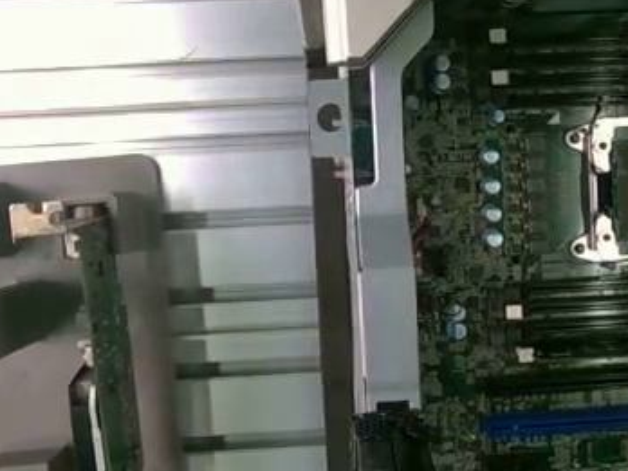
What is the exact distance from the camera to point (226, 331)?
0.382 meters

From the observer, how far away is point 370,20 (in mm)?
207

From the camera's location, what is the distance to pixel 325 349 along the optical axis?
36.5 centimetres

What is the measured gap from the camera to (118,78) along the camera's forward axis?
377 mm

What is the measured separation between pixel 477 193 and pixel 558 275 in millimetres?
59

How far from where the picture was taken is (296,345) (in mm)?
381

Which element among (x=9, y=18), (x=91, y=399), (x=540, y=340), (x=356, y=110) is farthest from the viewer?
(x=9, y=18)

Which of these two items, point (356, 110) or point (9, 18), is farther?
point (9, 18)

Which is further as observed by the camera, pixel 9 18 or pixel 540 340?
pixel 9 18

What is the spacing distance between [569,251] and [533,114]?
72 mm

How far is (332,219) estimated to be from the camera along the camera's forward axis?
14.11 inches

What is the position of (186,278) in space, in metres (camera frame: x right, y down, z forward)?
(-0.067, 0.023, 0.381)

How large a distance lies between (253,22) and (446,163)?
0.125 m

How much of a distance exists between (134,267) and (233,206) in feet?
0.198

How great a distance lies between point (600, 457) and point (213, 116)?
26.8cm

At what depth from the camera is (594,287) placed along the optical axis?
0.354 meters

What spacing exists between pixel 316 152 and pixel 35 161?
0.705 ft

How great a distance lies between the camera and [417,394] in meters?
0.208

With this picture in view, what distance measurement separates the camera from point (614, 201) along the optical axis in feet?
1.150

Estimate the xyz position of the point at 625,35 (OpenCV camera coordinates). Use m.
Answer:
(0.157, -0.101, 0.346)

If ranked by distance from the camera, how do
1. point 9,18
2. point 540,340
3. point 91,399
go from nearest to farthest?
point 91,399 → point 540,340 → point 9,18

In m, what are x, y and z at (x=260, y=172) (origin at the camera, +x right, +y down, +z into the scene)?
(-0.027, -0.033, 0.376)

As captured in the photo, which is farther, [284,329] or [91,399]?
[284,329]
